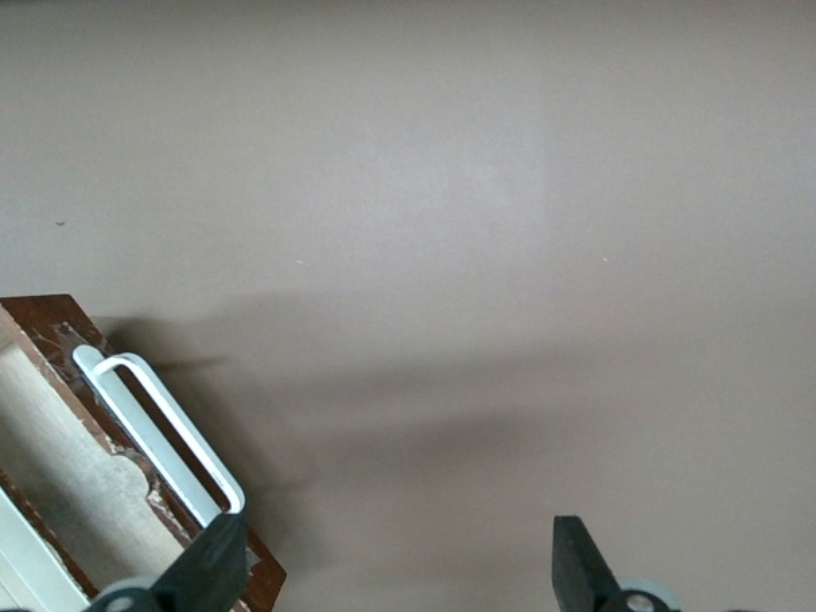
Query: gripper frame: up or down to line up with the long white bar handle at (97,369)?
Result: down
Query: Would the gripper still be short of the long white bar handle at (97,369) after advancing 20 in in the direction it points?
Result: no
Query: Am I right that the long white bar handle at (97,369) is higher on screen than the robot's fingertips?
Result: yes
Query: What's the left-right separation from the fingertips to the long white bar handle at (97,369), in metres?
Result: left by 0.264 m
